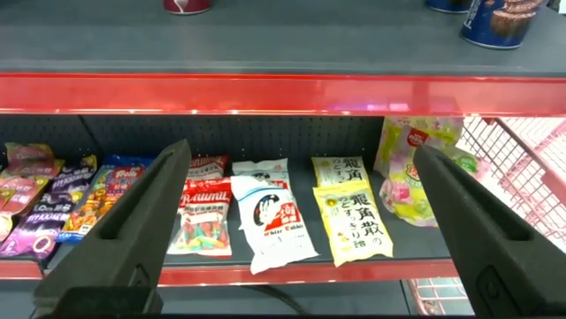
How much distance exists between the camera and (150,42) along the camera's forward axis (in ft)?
1.059

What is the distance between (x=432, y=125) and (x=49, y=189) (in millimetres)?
860

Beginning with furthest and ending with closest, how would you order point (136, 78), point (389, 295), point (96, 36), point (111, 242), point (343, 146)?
1. point (389, 295)
2. point (343, 146)
3. point (96, 36)
4. point (136, 78)
5. point (111, 242)

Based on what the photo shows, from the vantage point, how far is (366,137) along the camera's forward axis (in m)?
0.694

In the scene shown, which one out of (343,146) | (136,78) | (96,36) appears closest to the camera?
(136,78)

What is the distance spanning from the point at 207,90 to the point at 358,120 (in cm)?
45.4

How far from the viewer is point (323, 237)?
1.939 ft

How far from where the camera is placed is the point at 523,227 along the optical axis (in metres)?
0.083

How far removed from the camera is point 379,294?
85.8 cm

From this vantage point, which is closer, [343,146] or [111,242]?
[111,242]

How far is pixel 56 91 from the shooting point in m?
0.281

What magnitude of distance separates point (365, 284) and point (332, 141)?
18.35 inches

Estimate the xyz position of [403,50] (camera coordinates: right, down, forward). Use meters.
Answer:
(0.127, -0.123, 0.312)

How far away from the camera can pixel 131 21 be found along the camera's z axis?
1.222 feet

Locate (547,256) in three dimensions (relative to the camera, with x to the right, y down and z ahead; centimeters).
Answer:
(6.7, 2.3, 7.5)

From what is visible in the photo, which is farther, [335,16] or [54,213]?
[54,213]

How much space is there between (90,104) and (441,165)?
1.022 ft

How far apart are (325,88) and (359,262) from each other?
1.281 feet

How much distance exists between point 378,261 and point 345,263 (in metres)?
0.065

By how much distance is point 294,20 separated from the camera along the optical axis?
0.376 meters

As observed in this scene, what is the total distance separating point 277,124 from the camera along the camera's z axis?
2.183ft

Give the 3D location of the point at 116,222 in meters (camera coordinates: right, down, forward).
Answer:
(-0.049, 0.017, 0.085)

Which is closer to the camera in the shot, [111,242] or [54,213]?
[111,242]
